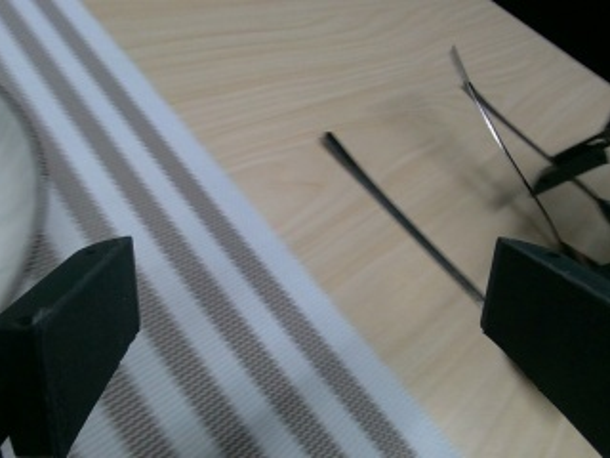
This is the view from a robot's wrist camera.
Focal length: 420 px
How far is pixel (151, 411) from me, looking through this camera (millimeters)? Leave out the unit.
129
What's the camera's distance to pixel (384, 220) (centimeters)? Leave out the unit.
22.4
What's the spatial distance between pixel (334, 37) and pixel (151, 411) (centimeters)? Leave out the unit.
30.0
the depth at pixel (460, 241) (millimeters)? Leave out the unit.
236
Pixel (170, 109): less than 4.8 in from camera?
No.
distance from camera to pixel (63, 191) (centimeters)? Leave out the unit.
16.3
